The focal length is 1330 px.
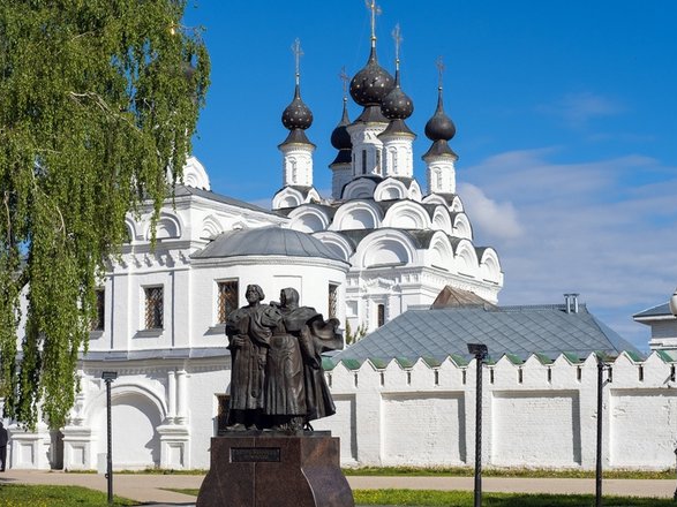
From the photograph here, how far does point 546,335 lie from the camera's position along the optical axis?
3020 centimetres

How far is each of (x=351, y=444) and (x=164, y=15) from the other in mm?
11784

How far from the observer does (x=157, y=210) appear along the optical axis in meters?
20.7

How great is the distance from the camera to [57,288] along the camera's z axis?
18.0 m

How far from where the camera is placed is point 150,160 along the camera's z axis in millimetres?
19787

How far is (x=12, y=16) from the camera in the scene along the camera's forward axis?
60.2 feet

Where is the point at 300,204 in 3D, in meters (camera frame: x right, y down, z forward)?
(-1.56, -2.01, 54.39)

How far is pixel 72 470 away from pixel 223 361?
14.9ft

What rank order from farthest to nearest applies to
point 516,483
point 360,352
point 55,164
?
point 360,352, point 516,483, point 55,164

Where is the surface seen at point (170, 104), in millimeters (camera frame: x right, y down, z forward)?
(-2664, -2363, 21005)

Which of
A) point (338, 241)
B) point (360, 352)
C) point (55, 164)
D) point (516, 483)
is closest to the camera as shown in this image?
point (55, 164)

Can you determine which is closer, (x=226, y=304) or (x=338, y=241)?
(x=226, y=304)

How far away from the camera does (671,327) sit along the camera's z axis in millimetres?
33563

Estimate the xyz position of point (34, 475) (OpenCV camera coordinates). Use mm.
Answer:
(-6672, 4865, 29113)

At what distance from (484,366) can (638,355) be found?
10.4 ft

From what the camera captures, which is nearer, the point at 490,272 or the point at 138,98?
the point at 138,98

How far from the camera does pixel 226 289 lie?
32.8 m

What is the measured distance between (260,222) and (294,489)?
25081 millimetres

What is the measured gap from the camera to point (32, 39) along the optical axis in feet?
60.7

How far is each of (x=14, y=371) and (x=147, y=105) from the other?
15.7ft

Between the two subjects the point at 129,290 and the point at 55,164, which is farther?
the point at 129,290

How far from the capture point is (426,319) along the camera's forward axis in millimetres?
32579

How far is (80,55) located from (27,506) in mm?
6238
